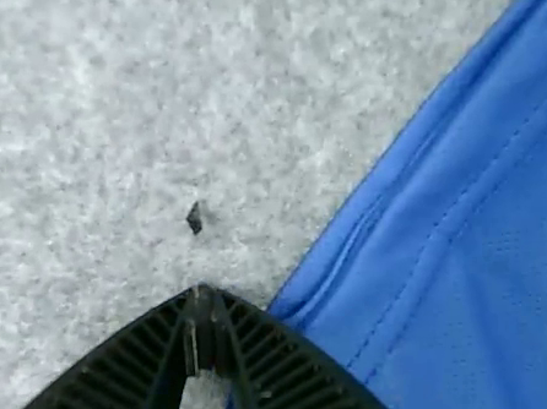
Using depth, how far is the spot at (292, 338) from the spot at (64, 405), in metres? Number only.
0.044

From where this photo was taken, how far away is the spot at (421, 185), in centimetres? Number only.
14.5

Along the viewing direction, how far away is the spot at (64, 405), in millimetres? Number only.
89

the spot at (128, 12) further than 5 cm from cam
yes

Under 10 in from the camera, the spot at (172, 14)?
yes

